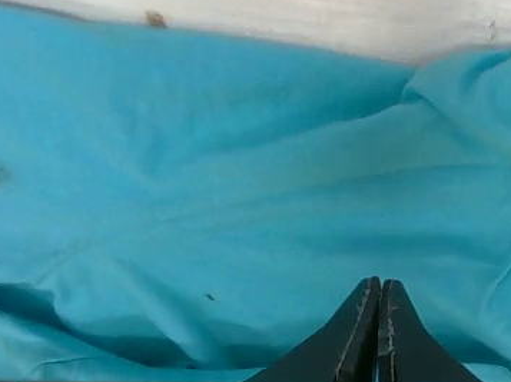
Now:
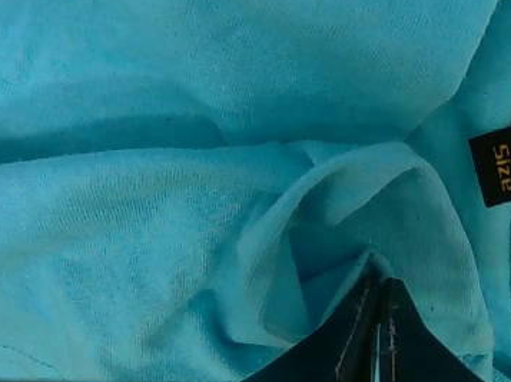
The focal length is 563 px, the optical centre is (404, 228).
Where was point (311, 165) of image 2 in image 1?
hidden
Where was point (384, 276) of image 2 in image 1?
moved
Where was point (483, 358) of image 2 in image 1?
out of view
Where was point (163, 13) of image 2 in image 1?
hidden
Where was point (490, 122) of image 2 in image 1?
out of view
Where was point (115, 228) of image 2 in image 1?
out of view
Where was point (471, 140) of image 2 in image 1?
out of view
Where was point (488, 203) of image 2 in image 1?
out of view
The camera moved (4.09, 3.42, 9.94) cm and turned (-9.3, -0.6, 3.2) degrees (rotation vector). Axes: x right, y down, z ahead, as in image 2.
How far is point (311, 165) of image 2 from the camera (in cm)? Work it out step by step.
In image 1: hidden, so can't triangulate
Estimated depth ≈ 11.5 cm
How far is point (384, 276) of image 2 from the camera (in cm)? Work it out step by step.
In image 1: it moved, so can't triangulate
Estimated depth ≈ 14.1 cm
